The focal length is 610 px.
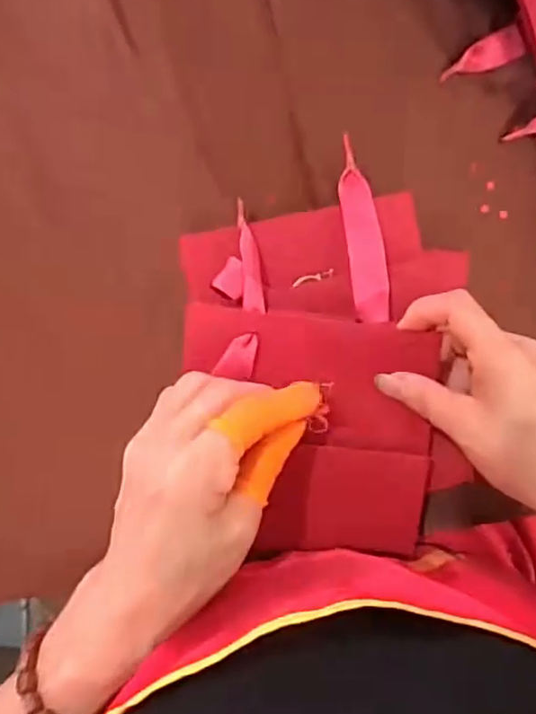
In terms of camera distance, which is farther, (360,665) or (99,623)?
(99,623)

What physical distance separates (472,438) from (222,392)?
4.74 inches

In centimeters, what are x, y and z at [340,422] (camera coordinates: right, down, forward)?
(4.1, 3.5, 34.1)

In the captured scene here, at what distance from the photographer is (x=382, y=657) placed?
0.706 ft

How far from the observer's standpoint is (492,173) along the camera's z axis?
37.3 centimetres

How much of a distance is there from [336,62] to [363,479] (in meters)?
0.261

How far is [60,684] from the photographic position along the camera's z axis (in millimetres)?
283

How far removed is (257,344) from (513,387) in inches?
5.33

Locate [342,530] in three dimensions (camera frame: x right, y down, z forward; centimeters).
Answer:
(4.3, 9.6, 34.9)

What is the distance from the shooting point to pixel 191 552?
26.0 cm

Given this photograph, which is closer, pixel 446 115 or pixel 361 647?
pixel 361 647

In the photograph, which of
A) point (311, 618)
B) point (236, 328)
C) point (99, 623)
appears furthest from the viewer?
point (236, 328)

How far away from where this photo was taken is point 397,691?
0.203 metres

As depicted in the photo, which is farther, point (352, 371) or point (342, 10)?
point (342, 10)

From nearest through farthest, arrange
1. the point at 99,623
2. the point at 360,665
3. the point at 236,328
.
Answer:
the point at 360,665 → the point at 99,623 → the point at 236,328

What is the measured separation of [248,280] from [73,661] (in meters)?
0.191

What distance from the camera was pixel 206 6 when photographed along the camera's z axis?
0.368m

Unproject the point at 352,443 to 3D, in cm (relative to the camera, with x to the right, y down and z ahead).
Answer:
(4.8, 4.7, 34.0)

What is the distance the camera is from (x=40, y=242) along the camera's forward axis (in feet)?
3.062

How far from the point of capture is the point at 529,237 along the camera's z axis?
0.372m

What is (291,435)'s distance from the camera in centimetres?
29.1

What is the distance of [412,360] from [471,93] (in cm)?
18.5

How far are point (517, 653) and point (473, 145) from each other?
0.295 m
